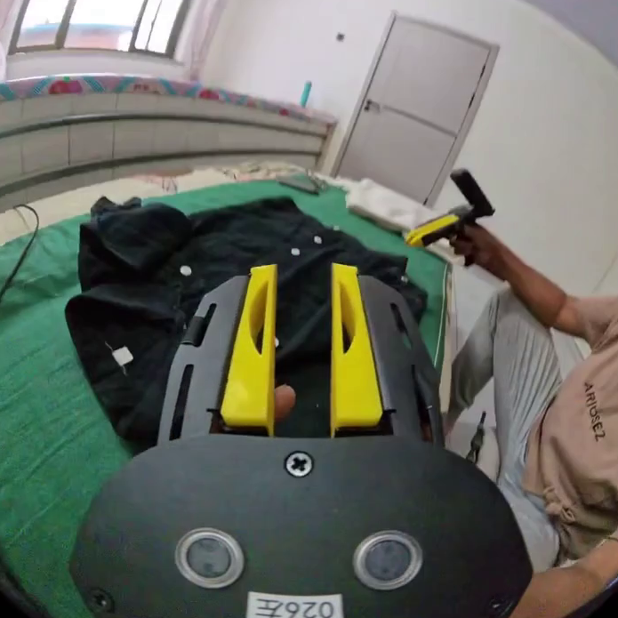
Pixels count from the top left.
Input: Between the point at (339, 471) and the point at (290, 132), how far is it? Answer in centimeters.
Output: 245.4
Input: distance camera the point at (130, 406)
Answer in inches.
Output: 8.9
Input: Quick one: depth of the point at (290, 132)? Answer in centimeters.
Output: 189.3
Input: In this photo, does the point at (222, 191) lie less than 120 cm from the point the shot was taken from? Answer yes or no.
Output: yes
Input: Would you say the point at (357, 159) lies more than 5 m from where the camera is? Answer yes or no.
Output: no
